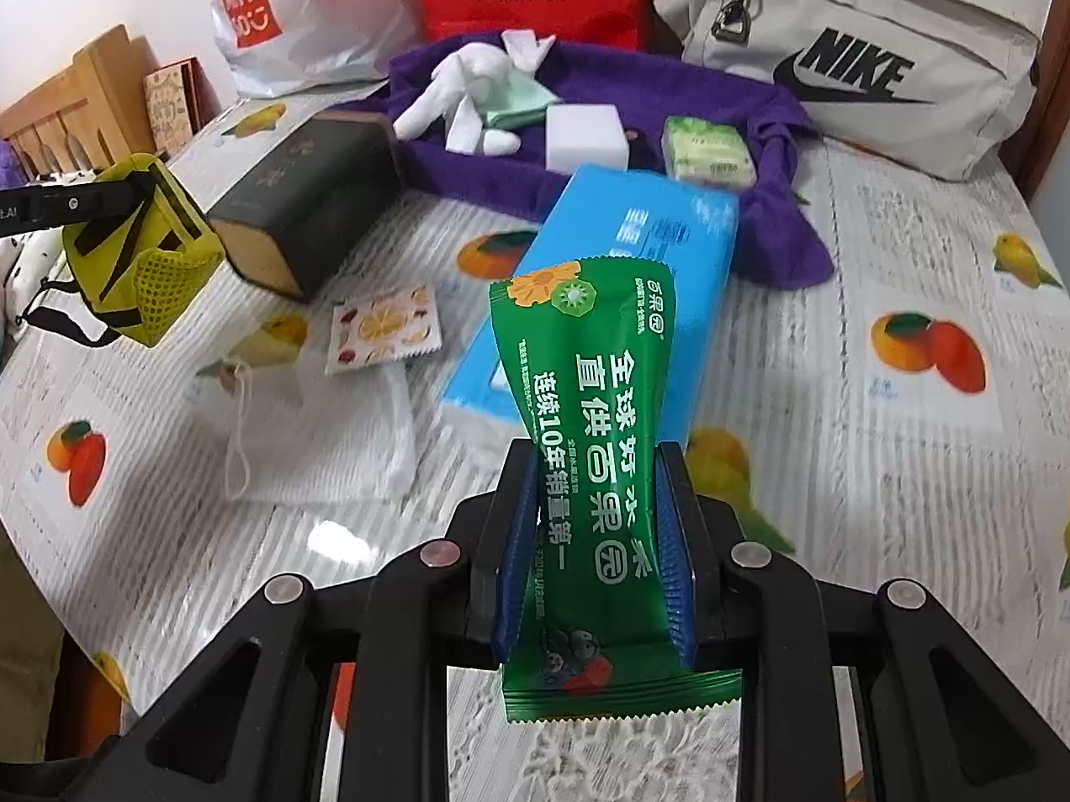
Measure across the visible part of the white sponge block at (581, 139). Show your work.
Real size ≈ 5.1 cm
Edges: (545, 139), (627, 139)
Apparent size = 627 - 545 = 82 px
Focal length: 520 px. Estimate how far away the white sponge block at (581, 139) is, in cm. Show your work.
Distance from the camera = focal length · real size / apparent size = 520 · 5.1 / 82 = 32.3 cm
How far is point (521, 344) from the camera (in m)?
0.135
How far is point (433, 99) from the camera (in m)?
0.349
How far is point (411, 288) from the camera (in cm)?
28.1
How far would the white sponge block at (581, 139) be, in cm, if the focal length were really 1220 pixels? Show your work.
Distance from the camera = focal length · real size / apparent size = 1220 · 5.1 / 82 = 75.9 cm
